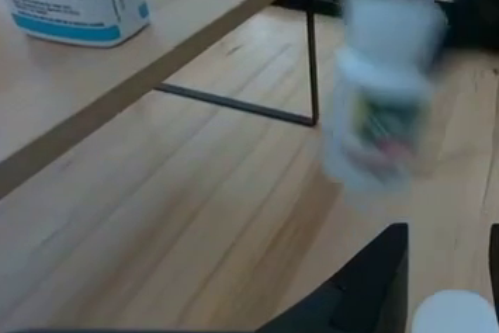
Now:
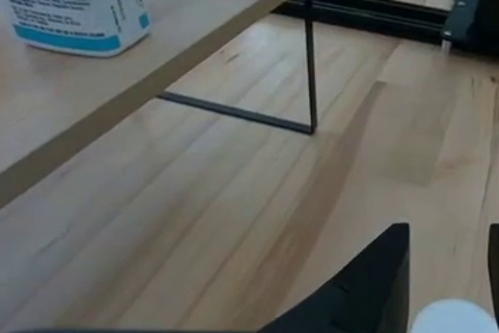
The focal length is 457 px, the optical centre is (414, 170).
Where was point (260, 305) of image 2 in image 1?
[262, 297]
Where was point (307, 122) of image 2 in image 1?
[308, 114]
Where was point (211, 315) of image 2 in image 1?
[213, 306]
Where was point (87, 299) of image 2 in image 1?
[90, 291]
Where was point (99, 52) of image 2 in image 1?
[98, 42]
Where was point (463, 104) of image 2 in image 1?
[465, 96]
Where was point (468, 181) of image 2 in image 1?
[470, 174]
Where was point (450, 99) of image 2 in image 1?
[452, 91]
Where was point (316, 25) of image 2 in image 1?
[318, 17]
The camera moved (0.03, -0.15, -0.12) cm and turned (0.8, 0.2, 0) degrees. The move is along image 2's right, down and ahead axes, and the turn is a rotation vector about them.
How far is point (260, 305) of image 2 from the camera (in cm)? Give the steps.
Same point in image 1: (262, 297)
Lens distortion: small
Corrected for the turn = (262, 297) rotated by (-0.8, -0.2, 0) degrees = (260, 304)
Disparity in y = 304 - 305 = -1 px, too small to triangulate
Depth by eye ~ 28.3 cm
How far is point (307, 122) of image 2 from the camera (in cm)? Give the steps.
Same point in image 1: (308, 114)
Lens distortion: small
Corrected for the turn = (308, 114) rotated by (-0.8, -0.2, 0) degrees = (306, 120)
Disparity in y = 120 - 122 = -2 px, too small to triangulate
Depth by eye ~ 43.3 cm
